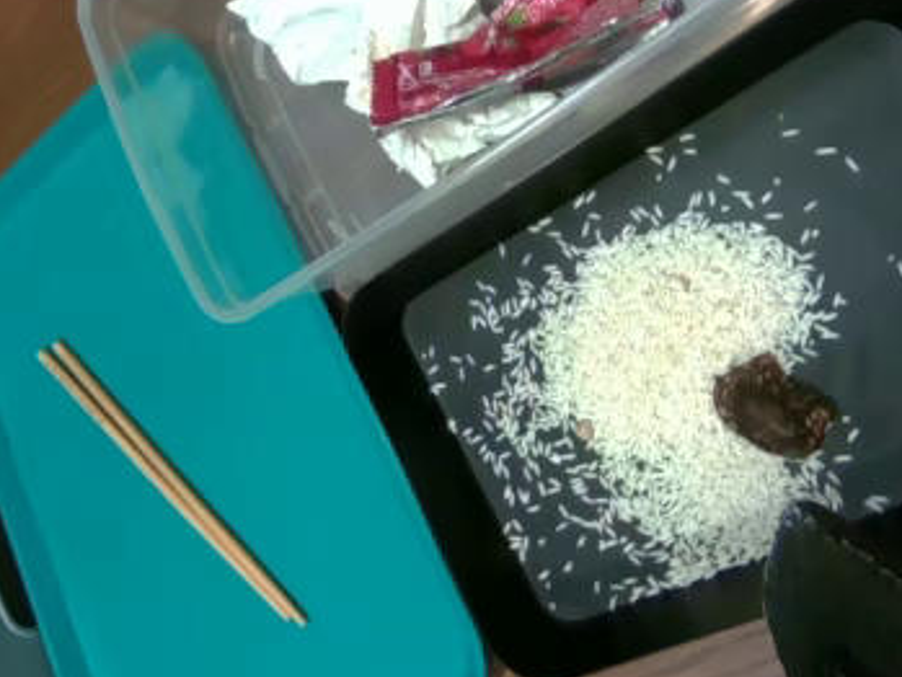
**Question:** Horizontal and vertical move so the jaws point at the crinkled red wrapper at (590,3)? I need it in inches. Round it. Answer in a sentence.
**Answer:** I'd say 4 inches to the right and 1 inch up.

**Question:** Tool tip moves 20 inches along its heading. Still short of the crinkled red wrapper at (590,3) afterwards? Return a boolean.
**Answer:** False

